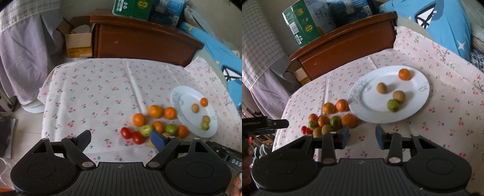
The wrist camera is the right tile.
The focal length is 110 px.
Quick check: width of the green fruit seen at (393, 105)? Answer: Something like 3cm.
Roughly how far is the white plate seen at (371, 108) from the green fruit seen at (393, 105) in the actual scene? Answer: 6cm or so.
